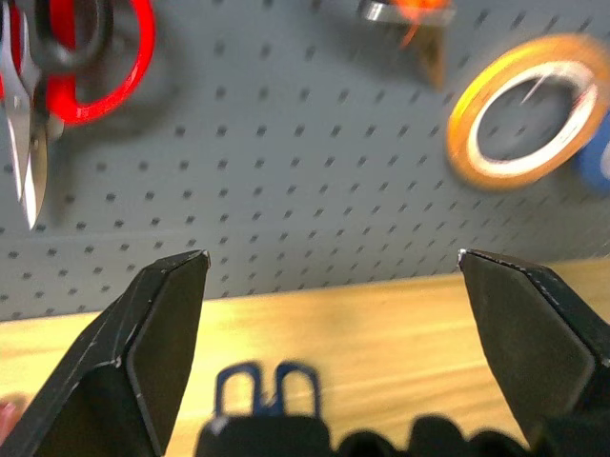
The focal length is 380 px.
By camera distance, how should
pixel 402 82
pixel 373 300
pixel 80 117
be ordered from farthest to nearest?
1. pixel 373 300
2. pixel 402 82
3. pixel 80 117

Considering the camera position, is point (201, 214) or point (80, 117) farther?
point (201, 214)

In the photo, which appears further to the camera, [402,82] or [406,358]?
[406,358]

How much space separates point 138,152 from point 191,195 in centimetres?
4.9

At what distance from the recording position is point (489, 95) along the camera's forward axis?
0.26m

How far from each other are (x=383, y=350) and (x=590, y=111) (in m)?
0.25

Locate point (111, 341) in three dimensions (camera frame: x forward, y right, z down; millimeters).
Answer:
(63, -33, 19)

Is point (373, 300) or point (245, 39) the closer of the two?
point (245, 39)

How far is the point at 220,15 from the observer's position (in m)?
0.19

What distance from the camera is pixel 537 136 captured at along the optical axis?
0.950 feet

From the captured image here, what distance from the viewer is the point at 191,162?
252 millimetres

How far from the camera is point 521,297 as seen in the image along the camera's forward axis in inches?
3.09

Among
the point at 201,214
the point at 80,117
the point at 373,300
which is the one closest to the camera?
the point at 80,117

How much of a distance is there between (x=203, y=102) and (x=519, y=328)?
20.4cm

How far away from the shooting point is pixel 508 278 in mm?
84

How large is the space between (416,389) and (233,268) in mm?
189

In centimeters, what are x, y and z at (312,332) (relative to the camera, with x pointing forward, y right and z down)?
(33.2, 0.7, 9.1)

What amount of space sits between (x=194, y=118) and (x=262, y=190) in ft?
0.25

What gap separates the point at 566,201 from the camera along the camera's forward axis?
1.201 ft

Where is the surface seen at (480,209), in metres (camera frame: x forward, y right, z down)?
(0.353, 0.166, -0.019)

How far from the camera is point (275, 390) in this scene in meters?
0.30

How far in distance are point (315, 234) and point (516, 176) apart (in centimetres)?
17.6

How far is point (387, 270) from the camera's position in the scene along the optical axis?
0.40m
